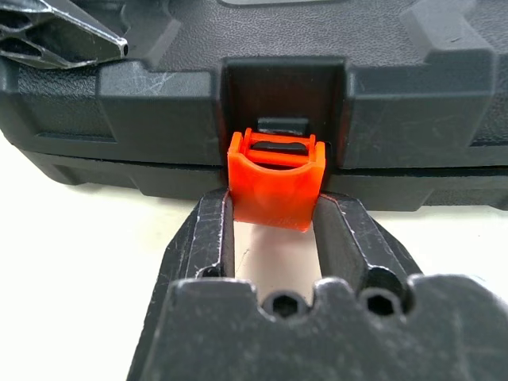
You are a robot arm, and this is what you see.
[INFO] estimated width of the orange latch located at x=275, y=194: 2.6 cm
